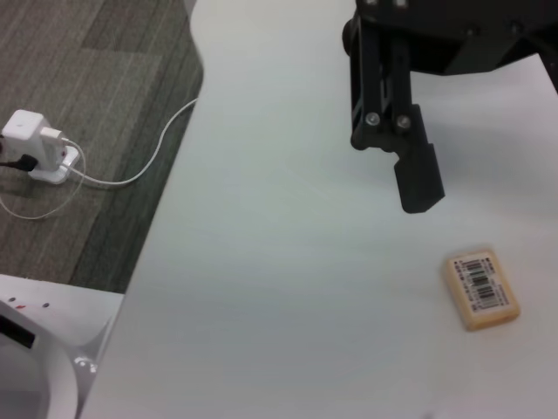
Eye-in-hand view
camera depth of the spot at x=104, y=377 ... 9.3 in
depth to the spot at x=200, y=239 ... 10.5 in
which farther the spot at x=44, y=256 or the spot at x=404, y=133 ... the spot at x=44, y=256
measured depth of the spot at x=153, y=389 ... 9.1 in
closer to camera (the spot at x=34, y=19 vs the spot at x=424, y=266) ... the spot at x=424, y=266
